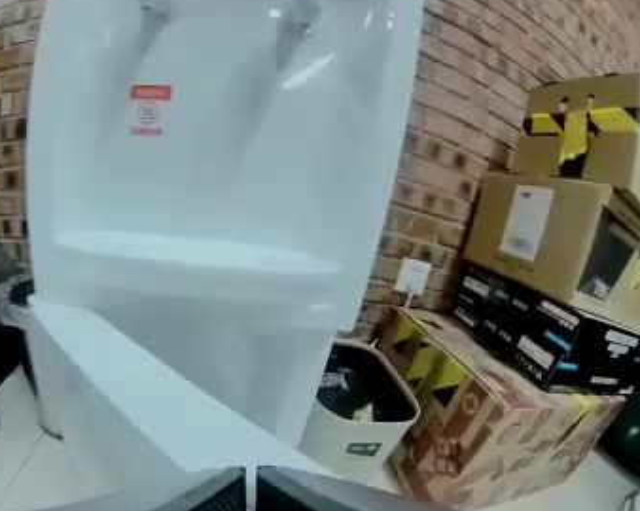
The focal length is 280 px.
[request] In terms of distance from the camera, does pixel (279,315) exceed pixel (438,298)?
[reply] No
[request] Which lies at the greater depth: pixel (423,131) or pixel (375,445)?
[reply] Pixel (423,131)
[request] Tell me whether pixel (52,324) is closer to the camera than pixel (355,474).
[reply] Yes
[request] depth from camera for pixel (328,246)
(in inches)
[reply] ~9.7 inches
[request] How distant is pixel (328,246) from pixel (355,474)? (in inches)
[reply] ~16.4 inches
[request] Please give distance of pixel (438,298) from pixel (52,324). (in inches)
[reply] ~32.8 inches
